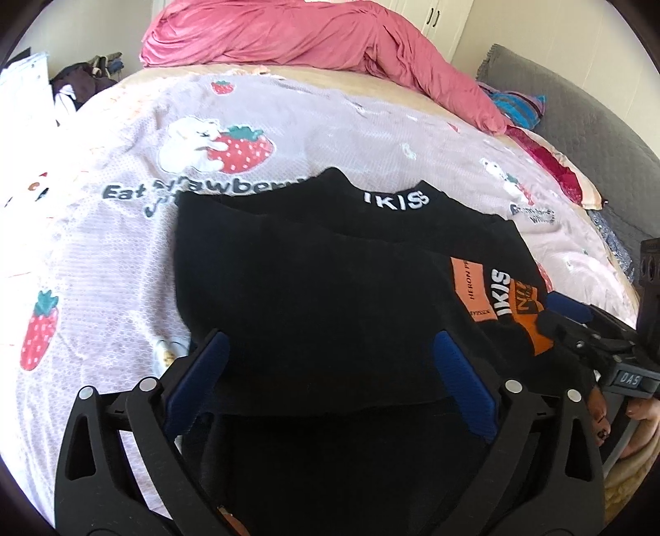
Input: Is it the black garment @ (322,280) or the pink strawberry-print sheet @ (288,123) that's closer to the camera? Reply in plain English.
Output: Pretty sure it's the black garment.
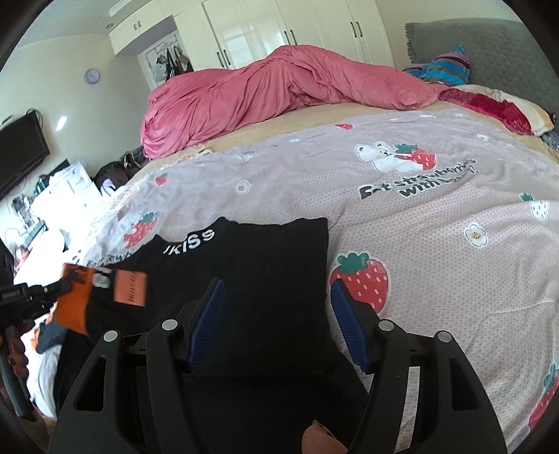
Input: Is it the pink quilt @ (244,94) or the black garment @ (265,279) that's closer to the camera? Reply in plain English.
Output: Pretty sure it's the black garment.
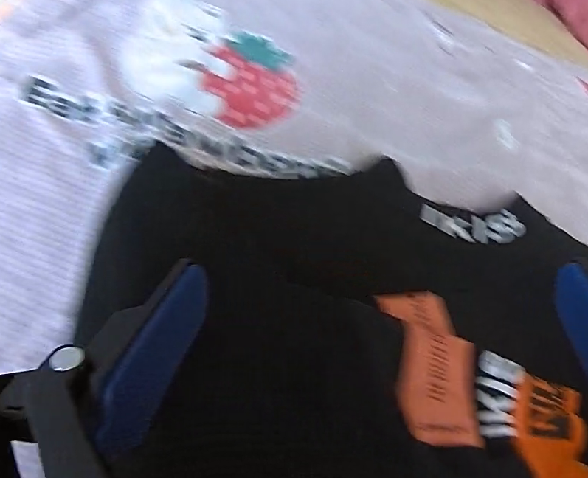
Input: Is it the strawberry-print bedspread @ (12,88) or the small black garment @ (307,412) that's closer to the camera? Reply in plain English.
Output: Pretty sure it's the small black garment.
